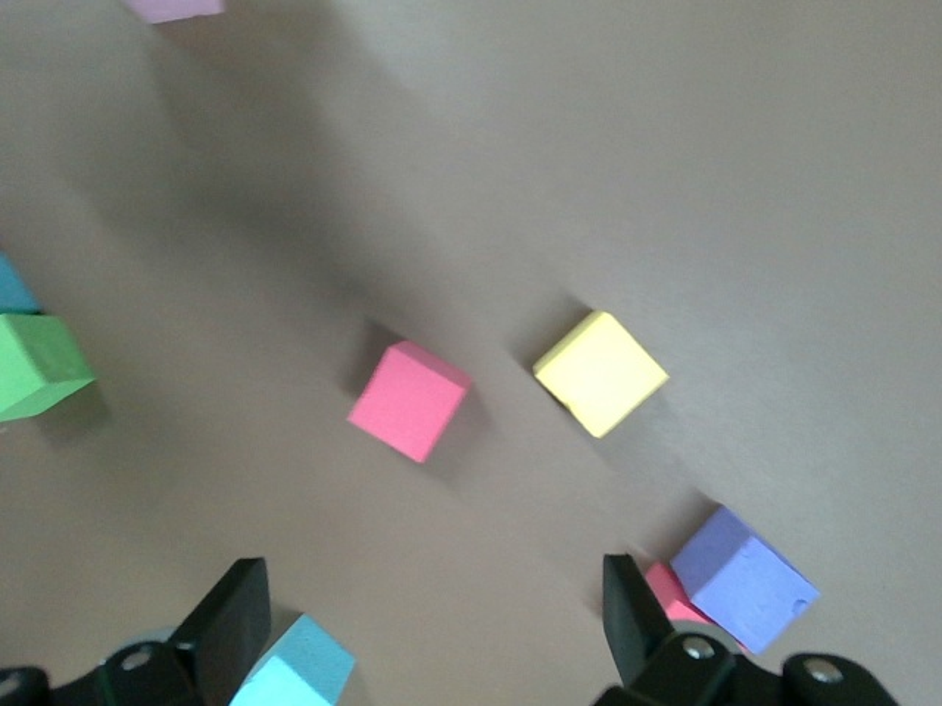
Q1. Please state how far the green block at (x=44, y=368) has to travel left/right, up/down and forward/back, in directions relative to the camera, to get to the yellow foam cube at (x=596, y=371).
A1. Right: 15.7 inches, then down: 0.0 inches, then back: 1.9 inches.

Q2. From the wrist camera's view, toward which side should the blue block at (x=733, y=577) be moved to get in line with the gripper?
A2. Left.

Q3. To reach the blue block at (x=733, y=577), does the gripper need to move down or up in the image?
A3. Down.

